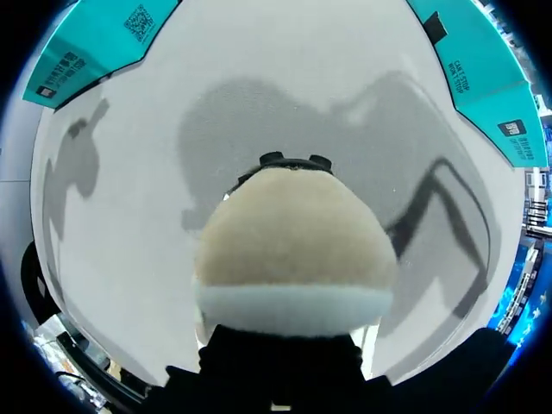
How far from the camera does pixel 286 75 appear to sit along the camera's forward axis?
0.131 meters

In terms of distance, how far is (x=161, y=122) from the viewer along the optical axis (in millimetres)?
131

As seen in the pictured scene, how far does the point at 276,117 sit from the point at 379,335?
25.6 centimetres

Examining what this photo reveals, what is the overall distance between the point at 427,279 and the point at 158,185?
0.969ft

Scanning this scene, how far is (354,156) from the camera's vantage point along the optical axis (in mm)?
136

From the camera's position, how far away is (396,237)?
0.141 metres

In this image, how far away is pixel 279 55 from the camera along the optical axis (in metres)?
0.129

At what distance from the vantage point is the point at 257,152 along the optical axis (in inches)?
5.30

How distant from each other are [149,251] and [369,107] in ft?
0.796

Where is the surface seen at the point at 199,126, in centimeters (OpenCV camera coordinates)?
(-6.6, -6.0, 13.2)

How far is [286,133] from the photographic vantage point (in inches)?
5.28

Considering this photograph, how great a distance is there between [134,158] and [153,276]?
118 millimetres

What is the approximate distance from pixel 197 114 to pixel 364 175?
0.486 feet

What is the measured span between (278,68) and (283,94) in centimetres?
2.9

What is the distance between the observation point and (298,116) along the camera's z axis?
0.133 meters

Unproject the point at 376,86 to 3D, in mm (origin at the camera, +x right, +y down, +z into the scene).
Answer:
(91, -106, 132)

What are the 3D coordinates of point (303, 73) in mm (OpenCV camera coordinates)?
(20, -108, 131)

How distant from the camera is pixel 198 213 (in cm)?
13.7
